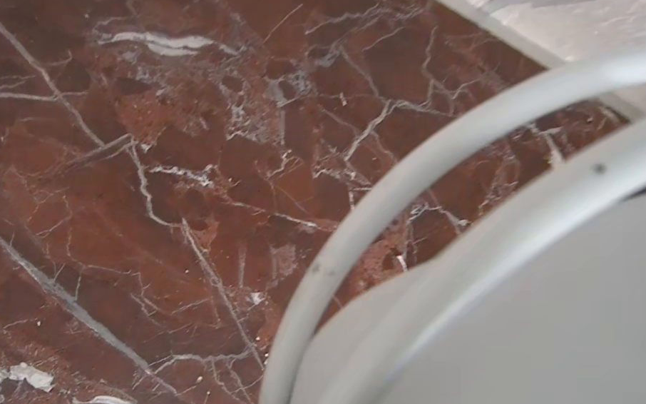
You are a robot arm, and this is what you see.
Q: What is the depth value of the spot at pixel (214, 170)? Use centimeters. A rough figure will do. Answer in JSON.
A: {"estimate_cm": 42}
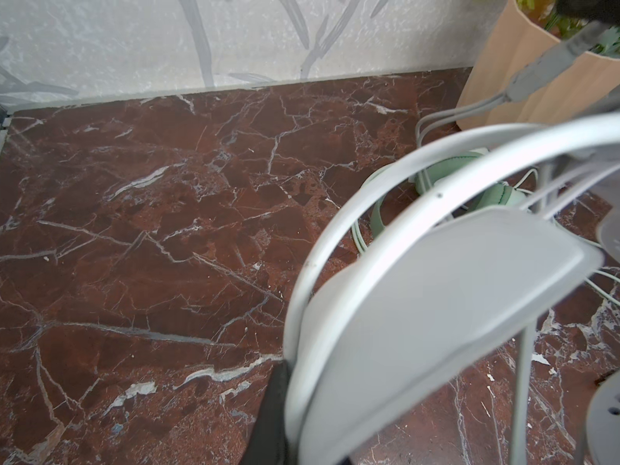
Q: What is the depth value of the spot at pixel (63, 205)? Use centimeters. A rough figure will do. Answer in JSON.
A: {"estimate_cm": 37}
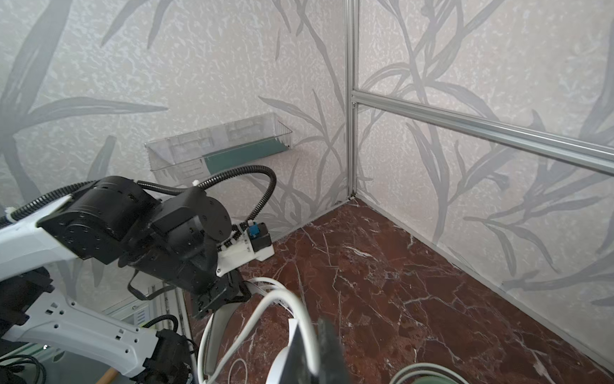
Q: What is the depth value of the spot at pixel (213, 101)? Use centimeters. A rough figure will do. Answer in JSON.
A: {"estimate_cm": 64}
